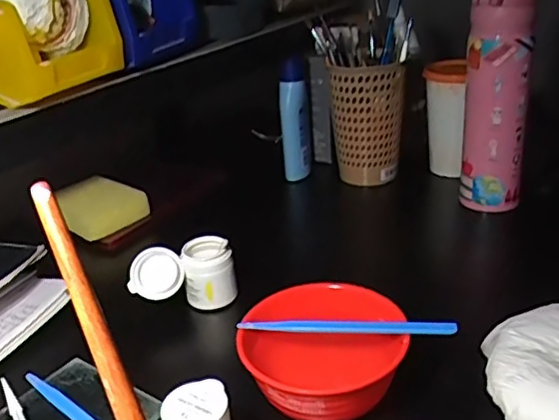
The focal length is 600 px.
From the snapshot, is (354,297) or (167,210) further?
(167,210)

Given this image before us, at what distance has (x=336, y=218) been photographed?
2.503 feet

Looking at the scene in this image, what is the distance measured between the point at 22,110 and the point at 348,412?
1.100 ft

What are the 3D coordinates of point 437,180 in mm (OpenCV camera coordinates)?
(189, -35, 714)

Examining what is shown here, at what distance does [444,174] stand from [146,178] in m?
0.400

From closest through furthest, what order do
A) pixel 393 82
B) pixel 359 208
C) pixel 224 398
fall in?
pixel 224 398 < pixel 393 82 < pixel 359 208

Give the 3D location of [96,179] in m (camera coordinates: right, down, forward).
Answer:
(-0.217, -0.036, 0.710)

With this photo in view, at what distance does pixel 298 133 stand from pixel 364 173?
0.303ft

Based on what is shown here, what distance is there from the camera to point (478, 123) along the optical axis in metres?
0.596

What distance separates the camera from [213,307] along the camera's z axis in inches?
20.18

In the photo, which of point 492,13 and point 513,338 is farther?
point 492,13

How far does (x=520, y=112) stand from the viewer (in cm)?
57.6

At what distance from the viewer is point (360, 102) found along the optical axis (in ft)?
2.163

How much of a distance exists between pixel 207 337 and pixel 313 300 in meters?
0.131

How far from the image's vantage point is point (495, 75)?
0.561m

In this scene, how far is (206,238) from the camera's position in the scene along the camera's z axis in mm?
523

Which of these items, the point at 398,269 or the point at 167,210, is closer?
the point at 398,269

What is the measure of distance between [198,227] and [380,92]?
0.333m

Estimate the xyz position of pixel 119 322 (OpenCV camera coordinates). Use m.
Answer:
(-0.139, 0.097, 0.518)

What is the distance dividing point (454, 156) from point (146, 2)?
36.7cm

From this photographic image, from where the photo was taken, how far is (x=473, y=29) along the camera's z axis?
1.951ft

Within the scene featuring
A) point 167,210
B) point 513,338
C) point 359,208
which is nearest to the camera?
point 513,338

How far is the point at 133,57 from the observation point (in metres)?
0.525
